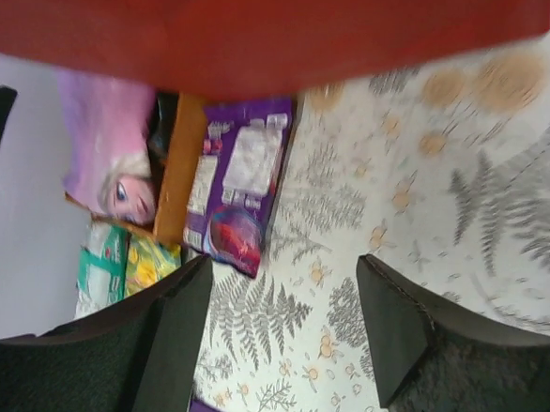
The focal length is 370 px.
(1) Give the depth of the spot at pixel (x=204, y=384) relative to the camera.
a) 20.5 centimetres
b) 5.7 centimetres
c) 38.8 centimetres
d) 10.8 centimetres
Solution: c) 38.8 centimetres
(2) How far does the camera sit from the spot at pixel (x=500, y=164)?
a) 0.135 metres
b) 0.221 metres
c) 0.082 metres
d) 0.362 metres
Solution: b) 0.221 metres
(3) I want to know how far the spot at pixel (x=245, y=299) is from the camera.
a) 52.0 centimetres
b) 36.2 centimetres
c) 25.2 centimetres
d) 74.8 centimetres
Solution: b) 36.2 centimetres
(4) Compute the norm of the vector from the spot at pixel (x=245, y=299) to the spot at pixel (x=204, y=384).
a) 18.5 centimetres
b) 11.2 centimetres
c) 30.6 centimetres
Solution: b) 11.2 centimetres
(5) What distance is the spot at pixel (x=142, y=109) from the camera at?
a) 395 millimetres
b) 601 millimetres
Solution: a) 395 millimetres
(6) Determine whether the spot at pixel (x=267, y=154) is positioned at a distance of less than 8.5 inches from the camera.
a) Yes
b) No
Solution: b) No
